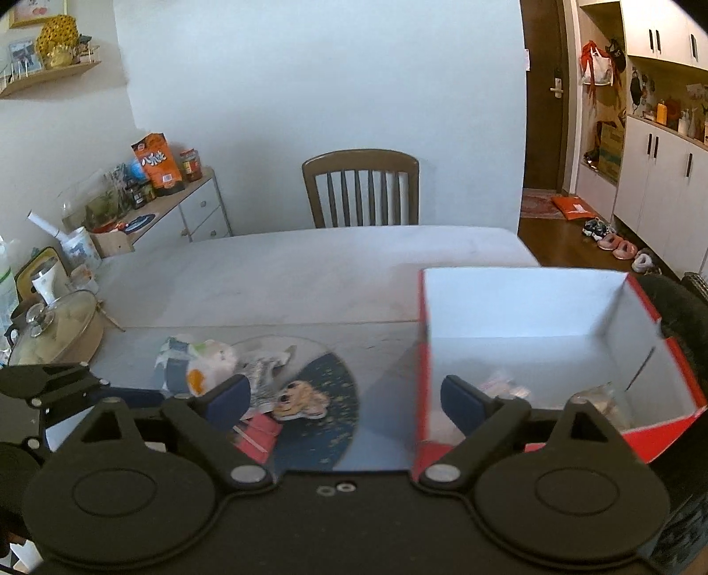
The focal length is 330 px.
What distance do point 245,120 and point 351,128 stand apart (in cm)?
42.4

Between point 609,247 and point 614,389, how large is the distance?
220.8cm

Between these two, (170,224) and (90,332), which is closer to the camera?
(90,332)

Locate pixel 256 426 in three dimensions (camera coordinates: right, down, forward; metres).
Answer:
(-0.096, 0.132, 0.321)

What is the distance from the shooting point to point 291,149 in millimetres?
1196

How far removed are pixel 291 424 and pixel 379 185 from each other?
42.98 inches

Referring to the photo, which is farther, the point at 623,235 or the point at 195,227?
the point at 623,235

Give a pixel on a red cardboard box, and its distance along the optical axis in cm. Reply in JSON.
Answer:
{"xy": [522, 336], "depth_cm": 39.1}

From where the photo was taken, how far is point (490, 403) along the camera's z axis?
8.9cm

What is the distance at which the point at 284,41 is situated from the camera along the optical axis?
0.910 metres

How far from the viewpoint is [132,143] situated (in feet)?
3.630

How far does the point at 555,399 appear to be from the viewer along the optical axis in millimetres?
312

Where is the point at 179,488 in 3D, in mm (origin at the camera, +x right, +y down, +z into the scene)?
(-31, 35, 48)

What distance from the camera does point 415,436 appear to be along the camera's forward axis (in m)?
0.315

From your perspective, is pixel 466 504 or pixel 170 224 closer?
pixel 466 504

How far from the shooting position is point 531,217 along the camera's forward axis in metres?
2.263

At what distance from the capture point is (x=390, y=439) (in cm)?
31.7

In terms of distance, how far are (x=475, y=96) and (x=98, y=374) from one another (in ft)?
4.530
